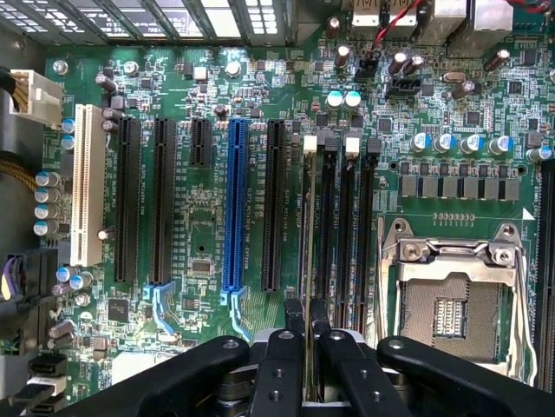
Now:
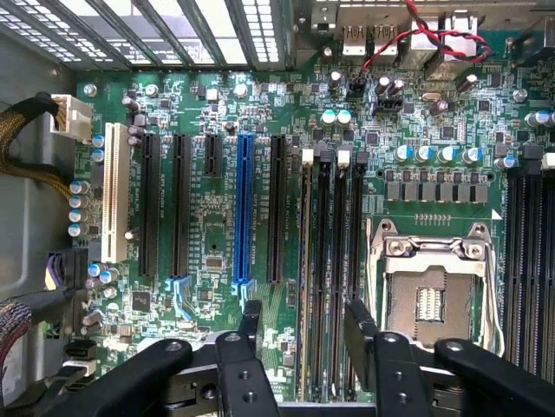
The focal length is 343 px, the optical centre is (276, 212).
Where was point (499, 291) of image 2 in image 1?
[531, 303]
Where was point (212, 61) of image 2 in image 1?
[201, 34]
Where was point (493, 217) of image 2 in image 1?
[525, 217]
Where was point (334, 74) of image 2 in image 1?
[341, 49]
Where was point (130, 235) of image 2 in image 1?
[104, 235]
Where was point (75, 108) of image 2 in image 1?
[39, 86]
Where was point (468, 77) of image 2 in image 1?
[499, 53]
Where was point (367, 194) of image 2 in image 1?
[378, 189]
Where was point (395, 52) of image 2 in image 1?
[413, 23]
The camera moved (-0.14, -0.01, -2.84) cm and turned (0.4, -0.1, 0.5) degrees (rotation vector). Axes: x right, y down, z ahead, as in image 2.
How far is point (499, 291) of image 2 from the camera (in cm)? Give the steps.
In image 1: (531, 303)
Lens distortion: small
Without the rotation = (531, 303) rotated by (-0.4, 0.1, -0.5) degrees = (533, 303)
Disparity in x = 533 − 499 = 34 px
Pixels from centre = 533 − 276 = 257 px
Depth = (focal length × move right − pixels from centre × move ahead) / disparity = (343 × (-0.14) − 257 × (-2.84)) / 34 = (-48.02 − (-729.88)) / 34 = 681.86 / 34 = 20.1 cm
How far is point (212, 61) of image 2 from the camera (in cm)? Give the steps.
In image 1: (201, 34)
Lens distortion: small
Without the rotation = (201, 34) rotated by (-0.4, 0.1, -0.5) degrees = (200, 38)
Disparity in y = 38 − 61 = -23 px
Pixels from centre = 38 − 212 = -174 px
Depth = (focal length × move down − pixels from centre × move ahead) / disparity = (343 × (-0.01) − (-174) × (-2.84)) / (-23) = (-3.43 − 494.16) / (-23) = -497.59 / (-23) = 21.6 cm
